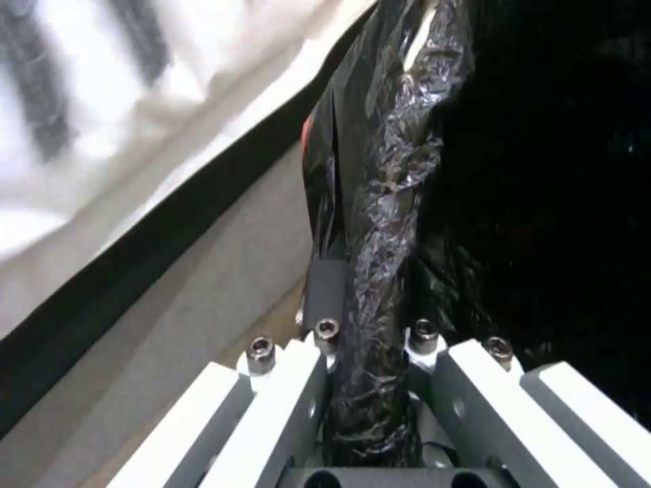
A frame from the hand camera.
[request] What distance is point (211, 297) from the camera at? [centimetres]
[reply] 39.8 cm.
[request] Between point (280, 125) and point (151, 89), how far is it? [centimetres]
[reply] 17.6 cm.
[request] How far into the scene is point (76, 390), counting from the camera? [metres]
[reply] 0.321 m.
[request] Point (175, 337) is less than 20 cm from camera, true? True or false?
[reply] False.
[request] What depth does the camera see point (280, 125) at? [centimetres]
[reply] 35.1 cm.
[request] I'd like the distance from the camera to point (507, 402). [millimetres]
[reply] 72 mm.
